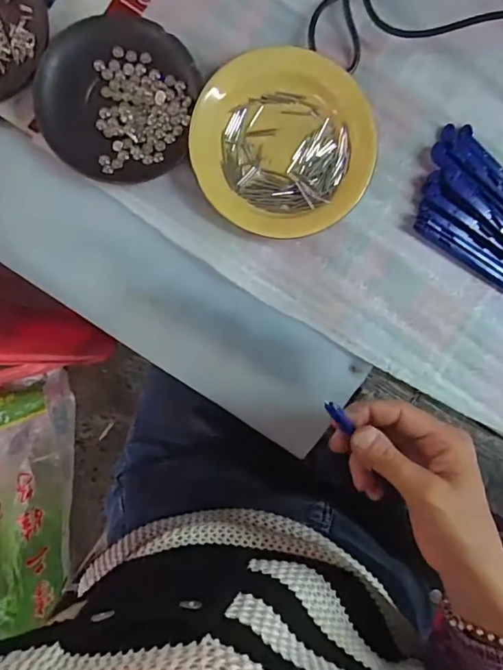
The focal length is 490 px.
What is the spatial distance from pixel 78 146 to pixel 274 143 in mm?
144

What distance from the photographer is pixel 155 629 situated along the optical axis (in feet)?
0.84

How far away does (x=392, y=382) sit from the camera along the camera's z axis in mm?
386

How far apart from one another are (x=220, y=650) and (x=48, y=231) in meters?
0.29

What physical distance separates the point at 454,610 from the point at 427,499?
0.10 metres

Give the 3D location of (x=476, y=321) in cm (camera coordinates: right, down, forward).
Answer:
(17.5, -1.0, 38.2)

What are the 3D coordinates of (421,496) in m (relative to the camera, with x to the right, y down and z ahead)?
(0.099, 0.093, 0.284)

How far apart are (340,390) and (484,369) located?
4.51 inches

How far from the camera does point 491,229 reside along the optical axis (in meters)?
0.37

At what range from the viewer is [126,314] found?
0.37 m

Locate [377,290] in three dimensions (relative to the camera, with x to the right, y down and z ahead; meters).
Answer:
(0.097, -0.034, 0.378)

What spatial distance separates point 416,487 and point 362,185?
0.21 m

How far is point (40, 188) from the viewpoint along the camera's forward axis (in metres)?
0.35

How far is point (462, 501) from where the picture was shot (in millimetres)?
290

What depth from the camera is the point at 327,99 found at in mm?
344

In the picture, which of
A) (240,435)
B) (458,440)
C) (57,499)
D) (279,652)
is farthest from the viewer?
(57,499)

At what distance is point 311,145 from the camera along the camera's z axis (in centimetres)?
37.2

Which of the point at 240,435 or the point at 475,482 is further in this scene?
the point at 240,435

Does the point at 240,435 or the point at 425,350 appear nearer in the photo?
the point at 425,350

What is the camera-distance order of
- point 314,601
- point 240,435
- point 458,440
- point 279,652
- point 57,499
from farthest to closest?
point 57,499, point 240,435, point 314,601, point 458,440, point 279,652

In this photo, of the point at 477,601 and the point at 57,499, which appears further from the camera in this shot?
the point at 57,499

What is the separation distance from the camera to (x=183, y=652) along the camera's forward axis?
236mm

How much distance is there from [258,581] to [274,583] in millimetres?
14
